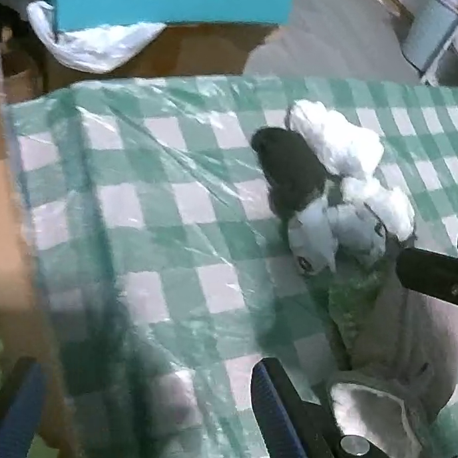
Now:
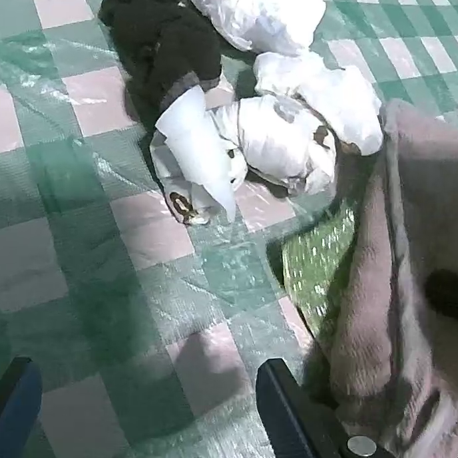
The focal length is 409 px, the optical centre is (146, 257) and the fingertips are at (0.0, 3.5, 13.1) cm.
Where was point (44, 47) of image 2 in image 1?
[222, 161]
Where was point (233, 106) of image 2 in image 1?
[333, 209]
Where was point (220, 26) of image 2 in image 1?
[322, 159]
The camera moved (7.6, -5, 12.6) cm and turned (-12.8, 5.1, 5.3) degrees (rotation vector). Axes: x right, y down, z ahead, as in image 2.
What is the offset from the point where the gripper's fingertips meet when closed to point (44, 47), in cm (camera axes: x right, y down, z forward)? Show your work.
Match in image 1: (222, 161)
Lens distortion: too large to triangulate
Estimated depth ~ 18.3 cm
Right of the camera ~ -5.1 cm
Down from the camera ~ -10.7 cm
Offset = (right, down, depth) - fingertips = (-5.1, -10.7, 18.3) - (0.0, 3.5, 13.1) = (-5.1, -14.2, 5.2) cm
If I closed now, would that point be between the fingertips? no
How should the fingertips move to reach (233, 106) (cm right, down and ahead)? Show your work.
Match in image 1: (333, 209)
Lens distortion: too large to triangulate
Estimated depth ~ 16.3 cm
Right of the camera ~ 3.7 cm
Down from the camera ~ -6.5 cm
Offset = (right, down, depth) - fingertips = (3.7, -6.5, 16.3) - (0.0, 3.5, 13.1) = (3.7, -10.0, 3.2) cm
If I closed now, would that point be between the fingertips? no
